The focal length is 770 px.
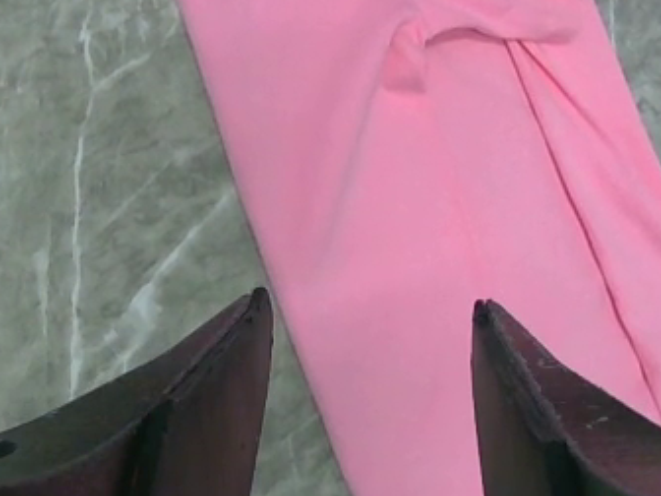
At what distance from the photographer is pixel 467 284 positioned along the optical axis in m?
0.396

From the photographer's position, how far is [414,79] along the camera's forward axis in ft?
1.294

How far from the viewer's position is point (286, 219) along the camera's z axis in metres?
0.360

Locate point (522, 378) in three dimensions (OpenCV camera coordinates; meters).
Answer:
(0.025, 0.017, 0.100)

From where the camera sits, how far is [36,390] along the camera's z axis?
313 millimetres

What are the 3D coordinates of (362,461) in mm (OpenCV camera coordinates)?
(16, 99, 362)

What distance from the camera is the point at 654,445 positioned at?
7.8 cm

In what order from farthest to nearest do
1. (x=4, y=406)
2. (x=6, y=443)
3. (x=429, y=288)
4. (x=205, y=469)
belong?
(x=429, y=288) → (x=4, y=406) → (x=205, y=469) → (x=6, y=443)

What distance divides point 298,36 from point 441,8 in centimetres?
8.6

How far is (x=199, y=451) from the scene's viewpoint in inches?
3.99

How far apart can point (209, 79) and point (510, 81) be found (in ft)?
0.560

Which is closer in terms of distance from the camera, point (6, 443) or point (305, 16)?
point (6, 443)

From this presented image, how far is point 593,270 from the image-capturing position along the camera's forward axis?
0.431 metres

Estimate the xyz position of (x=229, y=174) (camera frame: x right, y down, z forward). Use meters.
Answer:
(-0.045, -0.034, 0.353)

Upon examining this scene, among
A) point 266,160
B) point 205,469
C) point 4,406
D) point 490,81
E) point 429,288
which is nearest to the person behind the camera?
point 205,469

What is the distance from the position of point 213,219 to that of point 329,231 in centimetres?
5.5

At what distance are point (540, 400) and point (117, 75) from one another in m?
0.286

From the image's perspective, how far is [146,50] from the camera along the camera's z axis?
343mm

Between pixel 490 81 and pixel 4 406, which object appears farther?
pixel 490 81

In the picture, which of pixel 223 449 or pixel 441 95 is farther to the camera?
pixel 441 95

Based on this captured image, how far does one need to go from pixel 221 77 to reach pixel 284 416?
0.155 metres

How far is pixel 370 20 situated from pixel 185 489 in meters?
0.328

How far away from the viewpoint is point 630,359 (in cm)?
43.6
